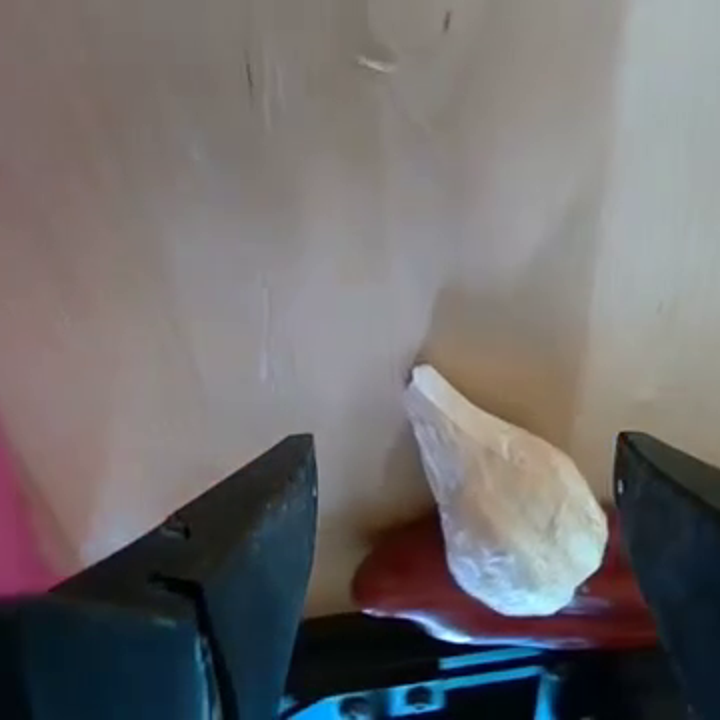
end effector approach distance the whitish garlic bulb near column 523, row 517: 3.4 centimeters.
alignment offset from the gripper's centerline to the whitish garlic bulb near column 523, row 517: Right: 1.9 centimeters and down: 3.3 centimeters.
